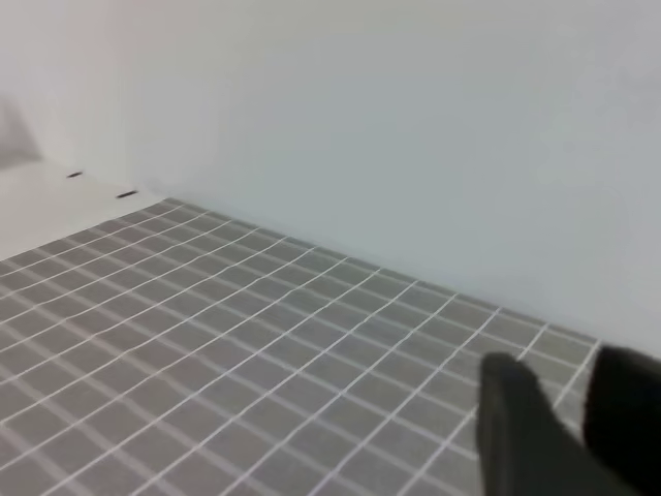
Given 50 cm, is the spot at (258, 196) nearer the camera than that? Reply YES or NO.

NO.

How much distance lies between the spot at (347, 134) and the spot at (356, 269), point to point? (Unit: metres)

Approx. 0.149 m.

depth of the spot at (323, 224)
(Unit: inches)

Approx. 29.6 in.

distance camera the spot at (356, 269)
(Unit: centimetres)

Approx. 70.9 cm.

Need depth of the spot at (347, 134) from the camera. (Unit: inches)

Approx. 26.5 in.

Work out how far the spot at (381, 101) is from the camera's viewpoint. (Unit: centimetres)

Approx. 63.0 cm.

